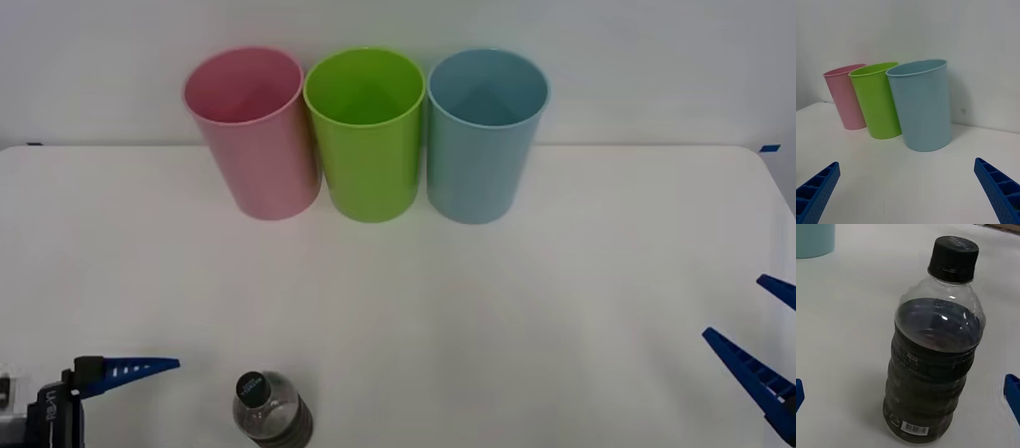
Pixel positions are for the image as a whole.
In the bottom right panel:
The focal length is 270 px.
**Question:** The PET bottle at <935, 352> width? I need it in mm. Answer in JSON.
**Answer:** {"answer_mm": 63}

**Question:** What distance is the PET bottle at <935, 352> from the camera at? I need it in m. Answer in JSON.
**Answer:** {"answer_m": 0.186}

